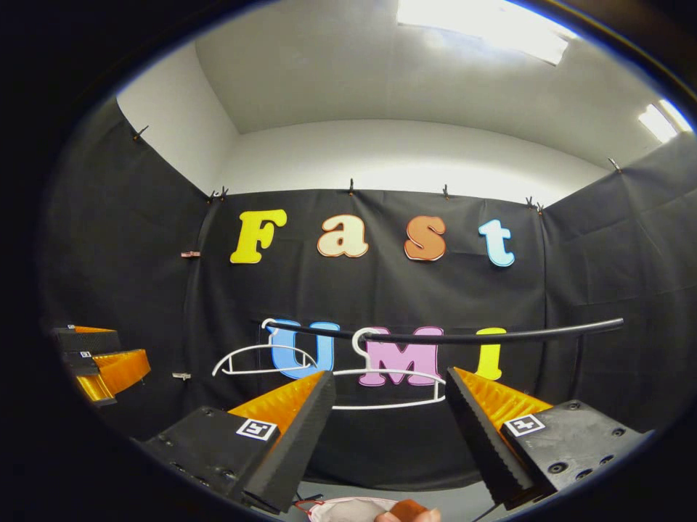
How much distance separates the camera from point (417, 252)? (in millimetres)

about 1014mm

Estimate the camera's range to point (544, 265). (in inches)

about 37.1in

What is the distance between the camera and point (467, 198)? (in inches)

about 45.1in

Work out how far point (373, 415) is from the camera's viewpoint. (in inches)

about 29.8in

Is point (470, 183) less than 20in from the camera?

no

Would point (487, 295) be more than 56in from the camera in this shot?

no

